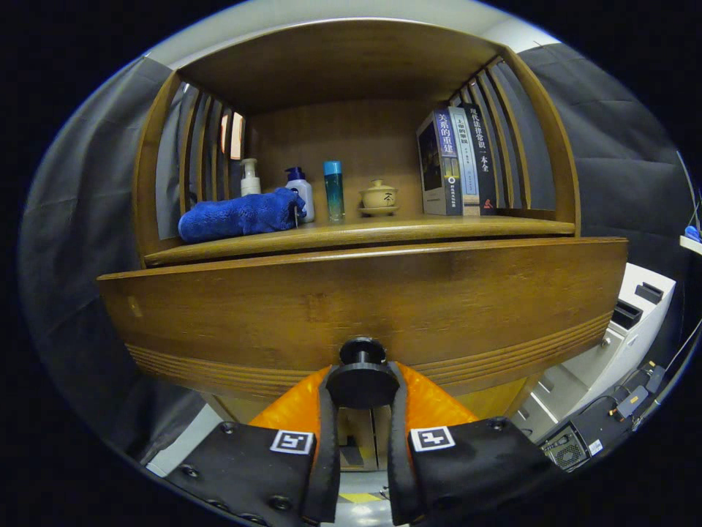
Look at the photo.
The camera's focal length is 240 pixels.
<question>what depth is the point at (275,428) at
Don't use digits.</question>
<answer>Seven centimetres.</answer>
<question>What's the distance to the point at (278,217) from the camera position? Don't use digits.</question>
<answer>Thirty centimetres.</answer>
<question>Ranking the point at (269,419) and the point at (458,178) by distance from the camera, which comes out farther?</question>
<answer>The point at (458,178).</answer>
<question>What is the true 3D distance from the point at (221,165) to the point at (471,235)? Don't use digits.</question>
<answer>Fifty centimetres.</answer>
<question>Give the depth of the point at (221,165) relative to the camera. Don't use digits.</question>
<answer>Forty-two centimetres.</answer>
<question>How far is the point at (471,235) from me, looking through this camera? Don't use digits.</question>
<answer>Twenty-one centimetres.</answer>
